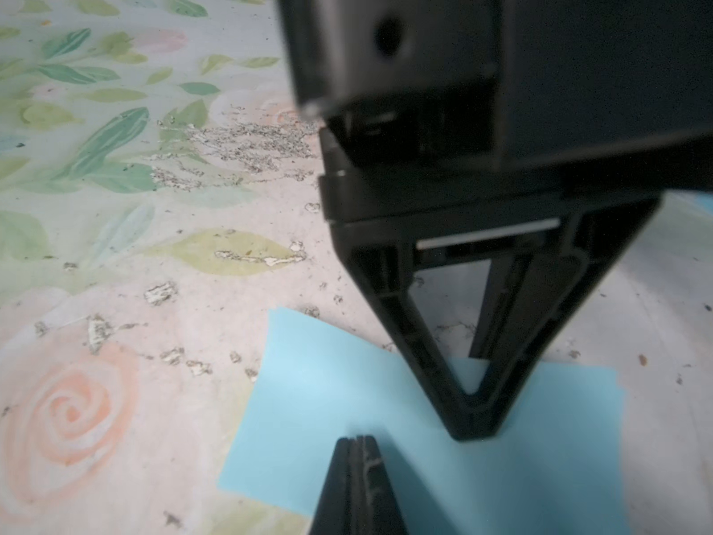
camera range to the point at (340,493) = 6.9 centimeters.
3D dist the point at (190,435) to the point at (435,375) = 8.3 centimeters.
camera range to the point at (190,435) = 9.7 centimeters.
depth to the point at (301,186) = 16.6 centimeters.
